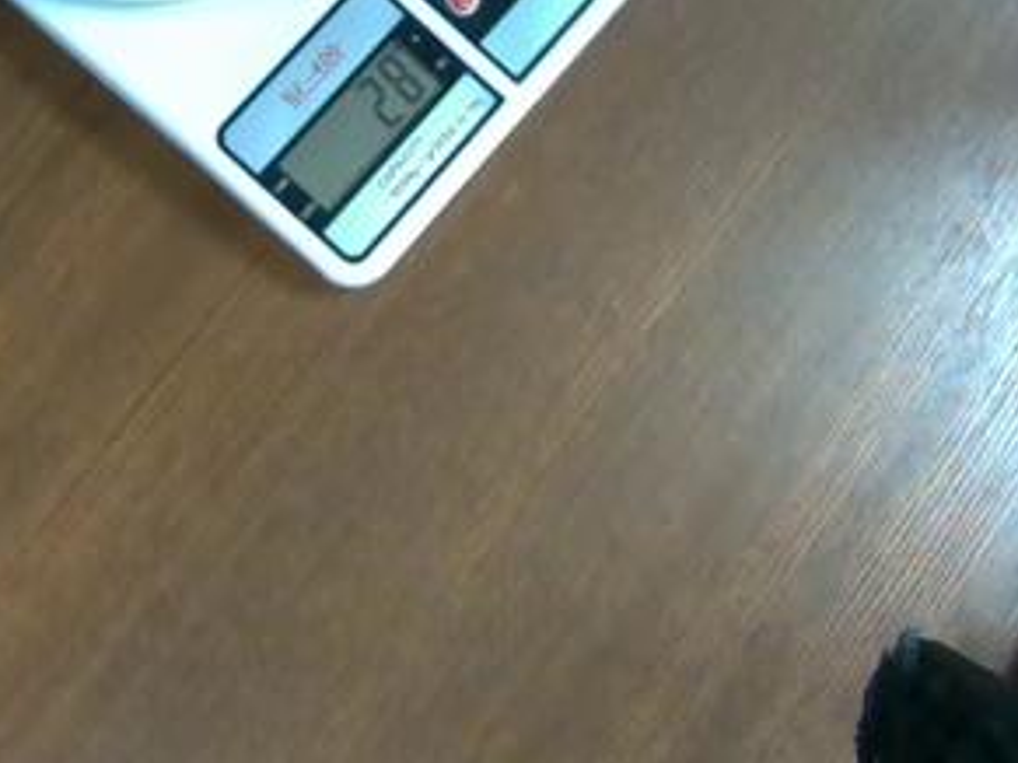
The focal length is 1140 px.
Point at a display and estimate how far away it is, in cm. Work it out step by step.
Pixel: (386, 99)
Opposite edges: (305, 188), (418, 63)
Span in the image = √((418 - 305)² + (188 - 63)²) = 169 px
True span ≈ 5.0 cm
Depth = focal length × true span / span in the image = 1140 × 5.0 / 169 = 33.7 cm
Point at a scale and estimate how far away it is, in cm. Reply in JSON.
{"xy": [337, 26], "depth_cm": 33.1}
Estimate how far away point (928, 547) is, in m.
0.338
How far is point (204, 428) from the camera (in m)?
0.333
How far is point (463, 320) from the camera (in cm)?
34.1
